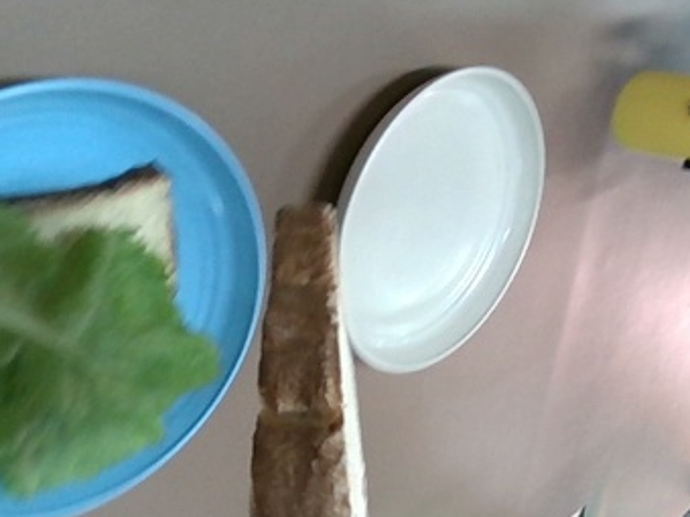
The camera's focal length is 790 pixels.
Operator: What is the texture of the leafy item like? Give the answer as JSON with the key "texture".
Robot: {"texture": "crinkled and ruffled"}
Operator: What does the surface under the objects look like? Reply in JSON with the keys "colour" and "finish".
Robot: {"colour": "greyish, with a pinkish tint on the right", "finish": "plain, with a bright patch of glare"}
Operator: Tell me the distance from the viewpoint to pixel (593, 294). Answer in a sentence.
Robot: Along the camera's viewing axis, pixel (593, 294) is 77.2 cm out.
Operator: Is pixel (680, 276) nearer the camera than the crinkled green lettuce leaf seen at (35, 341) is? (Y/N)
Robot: N.
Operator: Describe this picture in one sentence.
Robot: A slice of bread is seen edge-on near an empty white plate, beside a blue plate that has bread topped with a green lettuce leaf.
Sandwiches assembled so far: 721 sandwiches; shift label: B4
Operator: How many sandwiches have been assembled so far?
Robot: So far, 721 sandwiches have been assembled.
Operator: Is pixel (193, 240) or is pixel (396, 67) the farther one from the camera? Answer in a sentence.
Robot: Of pixel (193, 240) and pixel (396, 67), the one sitting further away is pixel (396, 67).
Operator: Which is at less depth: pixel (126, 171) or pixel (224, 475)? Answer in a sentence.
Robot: Pixel (126, 171) and pixel (224, 475) differ in depth, and the closer of them is pixel (126, 171).
